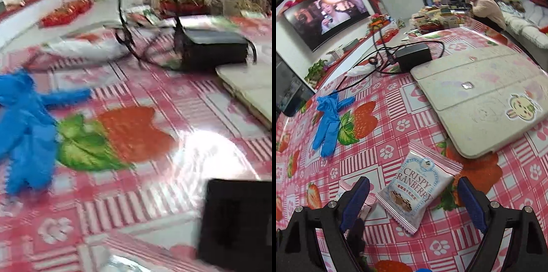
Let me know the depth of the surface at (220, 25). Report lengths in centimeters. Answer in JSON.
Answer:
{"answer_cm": 44.5}
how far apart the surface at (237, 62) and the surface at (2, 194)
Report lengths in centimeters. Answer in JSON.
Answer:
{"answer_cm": 26.2}
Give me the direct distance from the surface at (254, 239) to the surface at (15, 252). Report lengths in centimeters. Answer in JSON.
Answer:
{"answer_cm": 14.0}
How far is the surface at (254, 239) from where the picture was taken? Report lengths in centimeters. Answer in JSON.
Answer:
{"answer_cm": 5.5}
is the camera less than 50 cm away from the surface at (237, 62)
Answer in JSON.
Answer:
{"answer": true}
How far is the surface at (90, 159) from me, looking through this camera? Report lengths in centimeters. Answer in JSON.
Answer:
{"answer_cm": 21.0}
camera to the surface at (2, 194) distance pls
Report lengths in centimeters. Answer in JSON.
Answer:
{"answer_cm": 18.8}
